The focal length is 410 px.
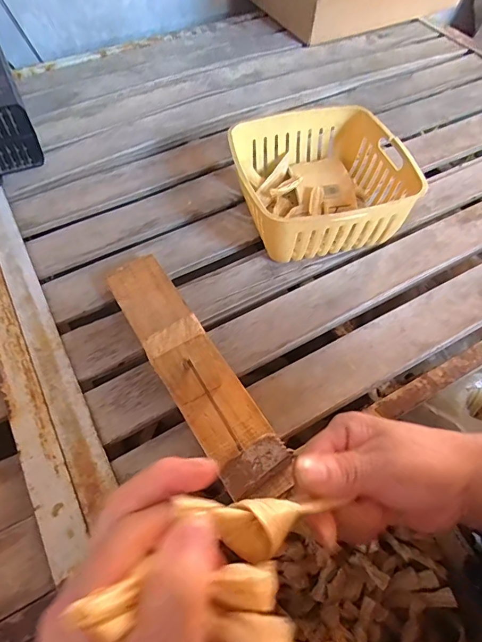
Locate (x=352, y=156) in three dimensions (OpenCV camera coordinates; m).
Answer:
(0.145, -0.214, 0.536)

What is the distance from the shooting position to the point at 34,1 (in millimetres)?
690

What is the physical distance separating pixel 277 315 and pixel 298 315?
0.021 meters

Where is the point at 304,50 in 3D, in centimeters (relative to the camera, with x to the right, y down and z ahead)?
(11.0, -47.0, 71.4)

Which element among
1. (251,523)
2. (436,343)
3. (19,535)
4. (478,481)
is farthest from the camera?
(436,343)

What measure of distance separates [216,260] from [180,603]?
1.223 ft

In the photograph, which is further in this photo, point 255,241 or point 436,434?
point 255,241

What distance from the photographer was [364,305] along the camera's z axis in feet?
1.448

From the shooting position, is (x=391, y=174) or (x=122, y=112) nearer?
(x=391, y=174)

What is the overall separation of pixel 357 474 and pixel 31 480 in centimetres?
28.1

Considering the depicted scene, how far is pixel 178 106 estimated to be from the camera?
62.3 centimetres

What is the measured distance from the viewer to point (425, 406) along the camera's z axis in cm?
43.3

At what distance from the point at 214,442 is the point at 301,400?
0.308 feet

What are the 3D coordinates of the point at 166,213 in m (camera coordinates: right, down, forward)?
(-0.093, -0.134, 0.514)

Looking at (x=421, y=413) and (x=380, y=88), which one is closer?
(x=421, y=413)

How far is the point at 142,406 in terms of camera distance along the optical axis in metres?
0.391

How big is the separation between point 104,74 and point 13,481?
623 mm

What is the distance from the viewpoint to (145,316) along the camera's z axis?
16.28 inches

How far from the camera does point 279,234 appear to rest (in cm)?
41.9

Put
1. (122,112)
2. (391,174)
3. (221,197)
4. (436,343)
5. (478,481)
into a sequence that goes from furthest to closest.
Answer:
(122,112) > (221,197) > (391,174) > (436,343) > (478,481)

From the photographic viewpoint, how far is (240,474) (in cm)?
32.6

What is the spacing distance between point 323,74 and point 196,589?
72.2cm

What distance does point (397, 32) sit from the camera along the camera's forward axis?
77.1 centimetres
